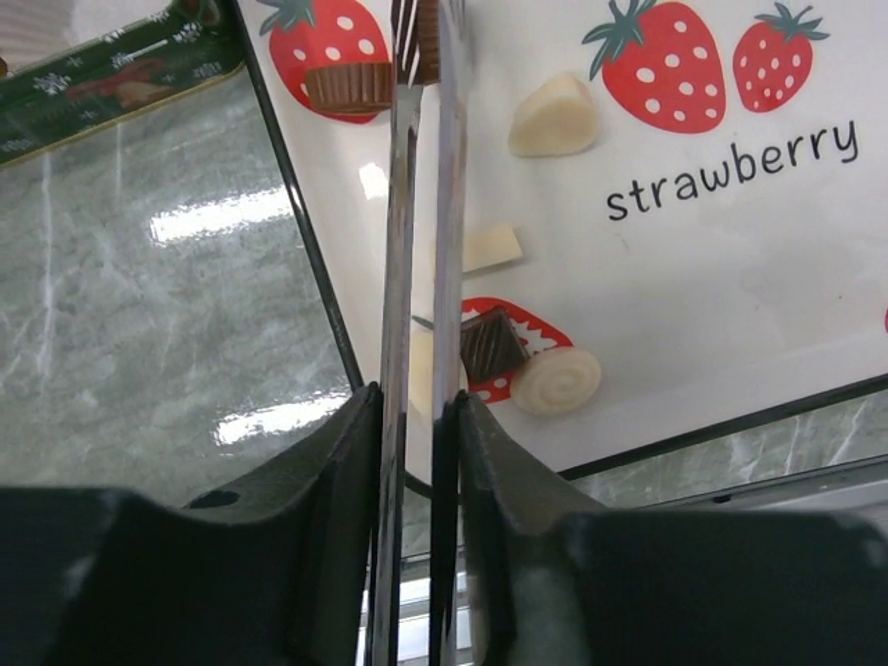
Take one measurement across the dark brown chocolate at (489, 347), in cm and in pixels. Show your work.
Physical size ≈ 2.5 cm
Opposite edges: (476, 318), (501, 373)
Apparent size = √((501 - 476)² + (373 - 318)²) = 60 px
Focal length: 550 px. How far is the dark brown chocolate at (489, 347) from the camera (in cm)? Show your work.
Depth = focal length · physical size / apparent size = 550 · 2.5 / 60 = 22.9 cm
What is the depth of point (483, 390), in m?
0.236
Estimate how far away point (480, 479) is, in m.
0.086
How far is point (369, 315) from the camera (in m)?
0.229
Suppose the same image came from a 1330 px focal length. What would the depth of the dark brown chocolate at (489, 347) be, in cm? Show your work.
Depth = focal length · physical size / apparent size = 1330 · 2.5 / 60 = 55.4 cm
